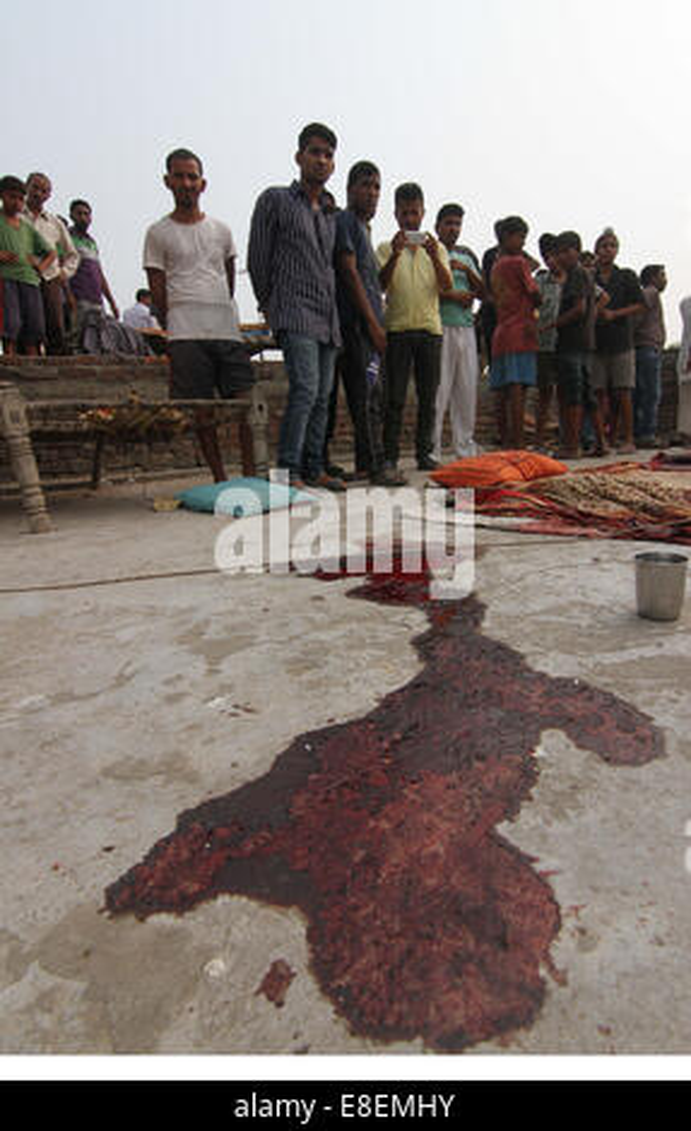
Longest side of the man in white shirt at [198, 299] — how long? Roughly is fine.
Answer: The real-world length of the man in white shirt at [198, 299] comes to approximately 159 cm.
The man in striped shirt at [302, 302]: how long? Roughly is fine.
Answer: In the real world, the longest dimension of the man in striped shirt at [302, 302] is about 162 cm.
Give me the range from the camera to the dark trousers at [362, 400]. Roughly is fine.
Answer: The estimated depth of the dark trousers at [362, 400] from the camera is 405 cm.
